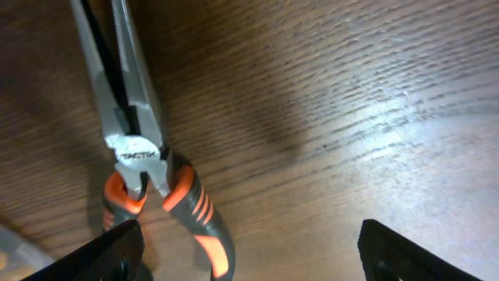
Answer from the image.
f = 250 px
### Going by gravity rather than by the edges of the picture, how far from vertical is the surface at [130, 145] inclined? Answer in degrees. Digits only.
88

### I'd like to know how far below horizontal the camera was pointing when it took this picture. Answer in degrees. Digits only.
57

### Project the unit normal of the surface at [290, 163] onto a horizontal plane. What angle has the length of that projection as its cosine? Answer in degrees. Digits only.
90

